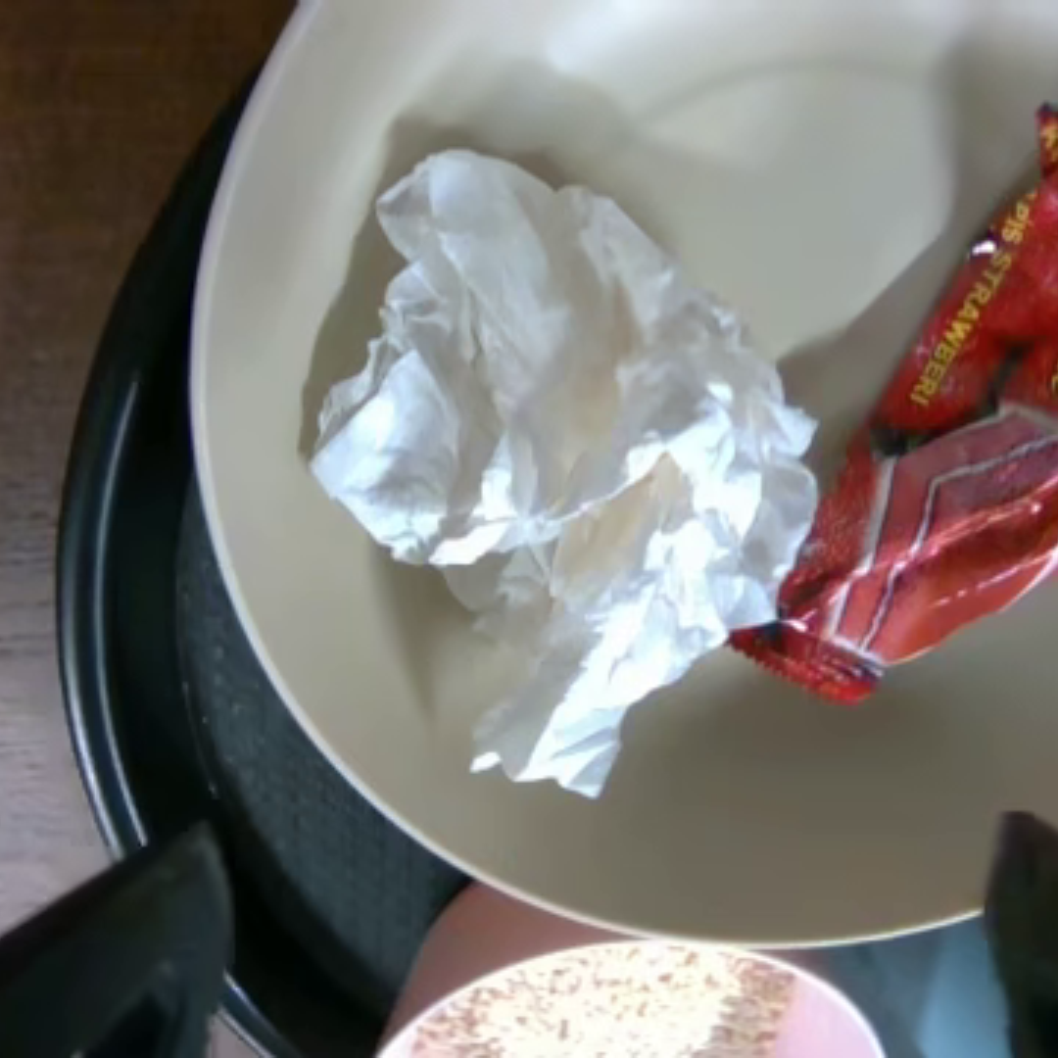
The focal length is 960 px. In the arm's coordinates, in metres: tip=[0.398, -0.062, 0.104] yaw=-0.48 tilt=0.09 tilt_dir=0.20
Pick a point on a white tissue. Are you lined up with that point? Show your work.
White tissue: at (562, 436)
Where the gripper would land: (580, 597)
Error right in the image ≈ -0.002 m
Error up in the image ≈ 0.024 m
Image right, in the arm's axes = (cos(yaw), sin(yaw)) = (cos(-0.48), sin(-0.48)) = (0.887, -0.462)
Image up, in the arm's axes = (-sin(yaw), cos(yaw)) = (0.462, 0.887)
Move = error right × image right + error up × image up = -0.002 × (0.887, -0.462) + 0.024 × (0.462, 0.887) = (0.009, 0.022) m
Target = tip + move = (0.398, -0.062) + (0.009, 0.022) = (0.407, -0.040) m
Distance to move = √(0.009² + 0.022²) = 0.024 m
Lined up (within 0.02 m)? 0.024 ≥ 0.02, so no
